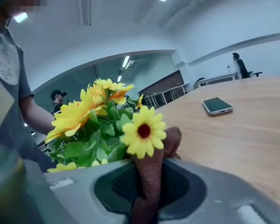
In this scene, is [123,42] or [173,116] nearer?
[173,116]

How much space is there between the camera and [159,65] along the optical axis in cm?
393.7

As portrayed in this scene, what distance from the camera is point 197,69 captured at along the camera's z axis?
8.175 ft

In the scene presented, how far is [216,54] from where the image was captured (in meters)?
1.655

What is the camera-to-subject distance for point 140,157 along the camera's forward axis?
0.269 ft

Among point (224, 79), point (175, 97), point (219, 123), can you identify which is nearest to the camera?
point (219, 123)

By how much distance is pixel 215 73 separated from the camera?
1.964 m

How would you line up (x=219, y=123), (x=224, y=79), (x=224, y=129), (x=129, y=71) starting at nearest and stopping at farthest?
(x=224, y=129), (x=219, y=123), (x=224, y=79), (x=129, y=71)

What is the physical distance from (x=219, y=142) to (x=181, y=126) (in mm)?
133

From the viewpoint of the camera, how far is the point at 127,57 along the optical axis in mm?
3561

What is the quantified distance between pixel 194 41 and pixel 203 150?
3.480 metres

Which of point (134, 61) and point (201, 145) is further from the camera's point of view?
point (134, 61)

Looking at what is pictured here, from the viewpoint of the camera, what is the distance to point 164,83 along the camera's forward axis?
428.8 centimetres

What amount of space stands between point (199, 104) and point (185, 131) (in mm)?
233

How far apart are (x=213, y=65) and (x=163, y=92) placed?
2327 millimetres

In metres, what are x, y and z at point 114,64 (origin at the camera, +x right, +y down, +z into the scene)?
(-1.542, -2.774, 4.577)

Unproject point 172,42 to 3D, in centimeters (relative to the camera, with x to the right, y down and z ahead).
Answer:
(113.5, -268.1, 250.6)

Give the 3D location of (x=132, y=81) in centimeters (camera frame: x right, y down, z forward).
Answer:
(-61.7, -257.4, 685.6)

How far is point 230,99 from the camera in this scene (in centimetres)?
23.8

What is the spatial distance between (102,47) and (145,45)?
122.2cm

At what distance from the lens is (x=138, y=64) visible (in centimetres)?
496.1

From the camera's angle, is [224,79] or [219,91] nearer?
[219,91]

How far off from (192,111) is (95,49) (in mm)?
2494
